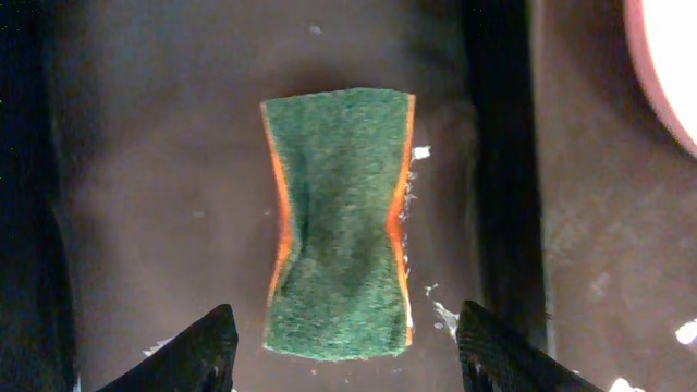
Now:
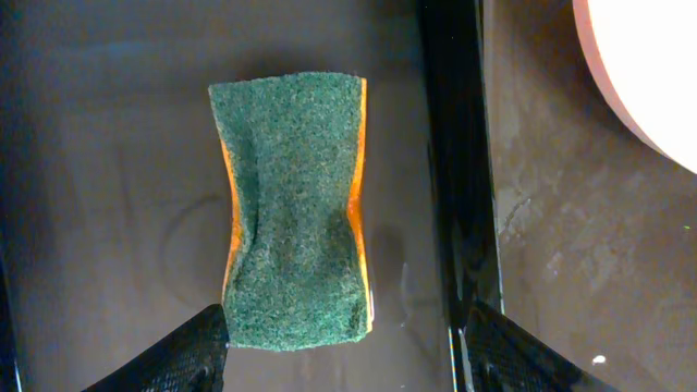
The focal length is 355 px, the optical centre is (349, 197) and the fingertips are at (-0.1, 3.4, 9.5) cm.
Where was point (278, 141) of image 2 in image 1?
[328, 154]
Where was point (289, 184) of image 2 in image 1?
[337, 196]
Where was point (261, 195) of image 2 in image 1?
[311, 206]
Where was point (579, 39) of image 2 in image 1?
[631, 51]
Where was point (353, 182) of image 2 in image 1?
[395, 196]
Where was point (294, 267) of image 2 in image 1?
[339, 277]
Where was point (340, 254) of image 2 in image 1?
[381, 265]
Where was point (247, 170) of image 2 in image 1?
[299, 182]
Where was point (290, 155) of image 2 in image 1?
[339, 168]
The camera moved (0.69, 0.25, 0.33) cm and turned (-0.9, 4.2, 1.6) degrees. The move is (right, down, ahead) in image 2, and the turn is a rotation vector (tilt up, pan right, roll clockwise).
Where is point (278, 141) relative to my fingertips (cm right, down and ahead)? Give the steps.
Match in image 1: (328, 154)
Lens distortion: small
With the camera's turn undone = (328, 154) rotated by (0.9, -4.2, -1.6) degrees = (300, 149)
Shift in x = 300 - 278 = 22 px
Pixels from centre = 300 - 349 = -49 px
Depth = (focal length * move right - pixels from centre * move ahead) / shift = (355 * 0.69 - (-49) * 0.33) / 22 = (244.95 - (-16.17)) / 22 = 261.12 / 22 = 11.9 cm
Right of the camera = (x - centre x) * depth / focal length = (278 - 349) * 11.9 / 355 = -2.4 cm
Down from the camera = (y - centre y) * depth / focal length = (141 - 197) * 11.9 / 355 = -1.9 cm
From the fingertips = (right, down, depth) - fingertips = (-2.4, -1.9, 11.9) - (-0.1, 3.4, 9.5) = (-2.3, -5.3, 2.4) cm
Is that point where the fingertips would close? no
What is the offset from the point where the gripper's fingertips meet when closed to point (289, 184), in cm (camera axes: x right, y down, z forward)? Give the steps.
Match in image 1: (337, 196)
Lens distortion: small
With the camera's turn undone = (337, 196) rotated by (0.9, -4.2, -1.6) degrees = (311, 191)
Shift in x = 311 - 289 = 22 px
Pixels from centre = 311 - 349 = -38 px
Depth = (focal length * move right - pixels from centre * move ahead) / shift = (355 * 0.69 - (-38) * 0.33) / 22 = (244.95 - (-12.54)) / 22 = 257.49 / 22 = 11.7 cm
Right of the camera = (x - centre x) * depth / focal length = (289 - 349) * 11.7 / 355 = -2.0 cm
Down from the camera = (y - centre y) * depth / focal length = (184 - 197) * 11.7 / 355 = -0.4 cm
From the fingertips = (right, down, depth) - fingertips = (-2.0, -0.4, 11.7) - (-0.1, 3.4, 9.5) = (-1.9, -3.8, 2.2) cm
Is that point where the fingertips would close? no
